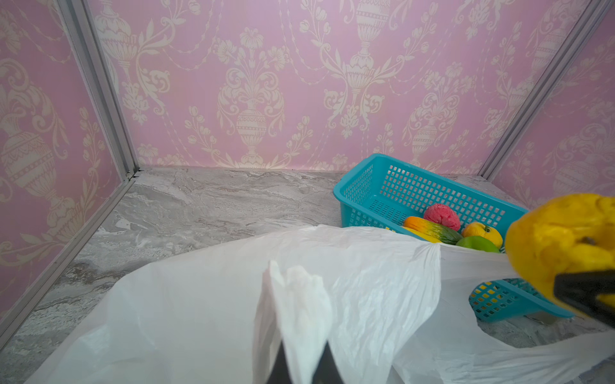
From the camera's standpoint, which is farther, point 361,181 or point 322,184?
point 322,184

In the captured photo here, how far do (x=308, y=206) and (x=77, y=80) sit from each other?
0.54 metres

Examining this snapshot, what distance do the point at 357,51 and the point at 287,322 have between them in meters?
0.61

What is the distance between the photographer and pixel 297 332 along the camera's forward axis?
0.07 m

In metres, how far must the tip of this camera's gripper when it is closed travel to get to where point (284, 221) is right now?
0.39

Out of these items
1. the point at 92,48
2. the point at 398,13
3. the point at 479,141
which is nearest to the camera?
the point at 92,48

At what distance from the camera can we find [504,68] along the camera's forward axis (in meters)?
0.63

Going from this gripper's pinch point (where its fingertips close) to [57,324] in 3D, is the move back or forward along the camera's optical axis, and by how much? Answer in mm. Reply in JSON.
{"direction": "forward", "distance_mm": 180}

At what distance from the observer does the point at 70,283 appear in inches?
12.42

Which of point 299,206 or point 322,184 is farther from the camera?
point 322,184

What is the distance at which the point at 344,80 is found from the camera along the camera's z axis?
0.58 metres

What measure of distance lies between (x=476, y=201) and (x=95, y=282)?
2.373ft

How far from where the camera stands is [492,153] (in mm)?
800

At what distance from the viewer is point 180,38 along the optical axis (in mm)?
475

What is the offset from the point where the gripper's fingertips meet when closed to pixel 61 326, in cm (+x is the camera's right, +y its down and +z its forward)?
(-30.9, 11.3, 17.9)

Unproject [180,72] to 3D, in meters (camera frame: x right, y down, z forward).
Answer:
(-0.293, -0.256, 0.507)

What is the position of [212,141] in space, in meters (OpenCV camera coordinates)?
(-0.259, -0.124, 0.606)

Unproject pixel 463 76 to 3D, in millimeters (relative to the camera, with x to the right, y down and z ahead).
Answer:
(462, -306, 627)

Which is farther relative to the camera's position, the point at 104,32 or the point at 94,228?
the point at 104,32

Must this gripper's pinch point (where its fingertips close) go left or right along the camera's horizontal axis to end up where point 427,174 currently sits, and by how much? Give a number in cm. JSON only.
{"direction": "right", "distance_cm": 29.7}

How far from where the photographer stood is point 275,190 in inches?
22.23

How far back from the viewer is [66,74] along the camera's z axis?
411 millimetres

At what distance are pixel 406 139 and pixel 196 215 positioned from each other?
0.65 metres

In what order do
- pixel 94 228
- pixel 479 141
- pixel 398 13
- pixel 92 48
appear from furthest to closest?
pixel 479 141 > pixel 398 13 > pixel 92 48 > pixel 94 228

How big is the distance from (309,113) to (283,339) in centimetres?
59.1

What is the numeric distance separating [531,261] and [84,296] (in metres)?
0.50

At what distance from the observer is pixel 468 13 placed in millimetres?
541
